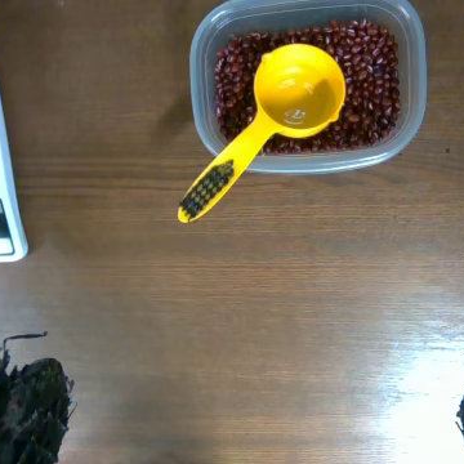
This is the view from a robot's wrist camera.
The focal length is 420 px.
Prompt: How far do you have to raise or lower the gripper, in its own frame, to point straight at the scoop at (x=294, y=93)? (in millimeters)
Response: 36 mm up

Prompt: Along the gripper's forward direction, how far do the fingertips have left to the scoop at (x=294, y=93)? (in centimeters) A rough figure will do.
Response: ~25 cm

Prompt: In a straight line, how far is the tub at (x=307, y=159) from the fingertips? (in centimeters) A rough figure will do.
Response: ~22 cm

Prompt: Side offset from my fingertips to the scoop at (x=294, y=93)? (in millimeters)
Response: 15 mm right

